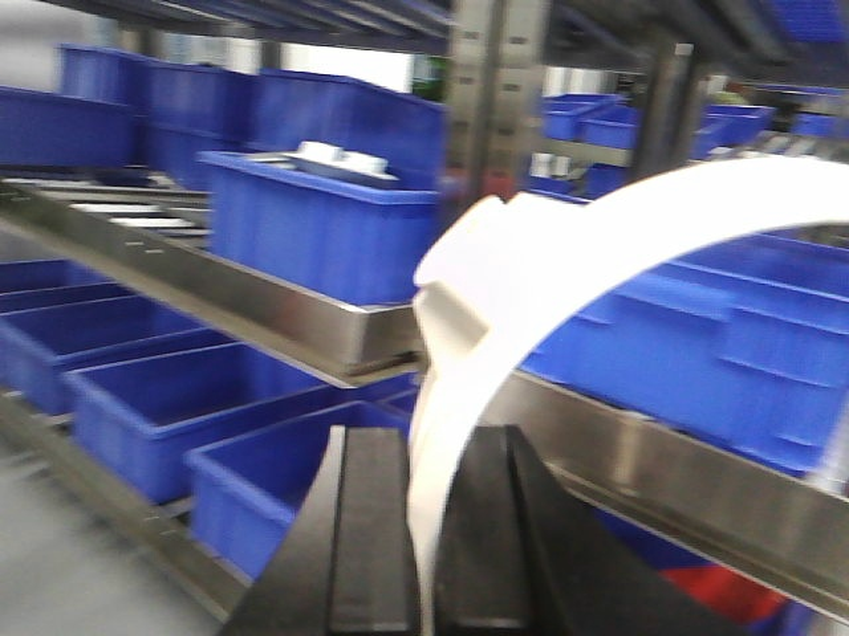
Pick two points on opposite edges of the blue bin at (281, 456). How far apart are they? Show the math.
Physical span ≈ 40.3 cm
Edge pixels: (198, 539), (330, 409)
Span in the image = √((330 - 198)² + (539 - 409)²) = 185 px
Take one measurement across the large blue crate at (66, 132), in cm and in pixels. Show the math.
Physical span ≈ 17.8 cm
Edge pixels: (65, 165), (68, 97)
Span in the image = √((68 - 65)² + (165 - 97)²) = 68 px
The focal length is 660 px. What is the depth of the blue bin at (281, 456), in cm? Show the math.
Distance from the camera = focal length × physical span / span in the image = 660 × 40.3 / 185 = 143.8 cm
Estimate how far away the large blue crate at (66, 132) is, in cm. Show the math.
Distance from the camera = focal length × physical span / span in the image = 660 × 17.8 / 68 = 172.8 cm
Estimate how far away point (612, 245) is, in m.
0.093
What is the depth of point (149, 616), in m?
1.497
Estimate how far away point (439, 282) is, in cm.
12.1
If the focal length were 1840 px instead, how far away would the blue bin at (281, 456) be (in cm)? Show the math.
Distance from the camera = focal length × physical span / span in the image = 1840 × 40.3 / 185 = 400.8 cm
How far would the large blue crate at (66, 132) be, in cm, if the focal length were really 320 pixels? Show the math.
Distance from the camera = focal length × physical span / span in the image = 320 × 17.8 / 68 = 83.8 cm
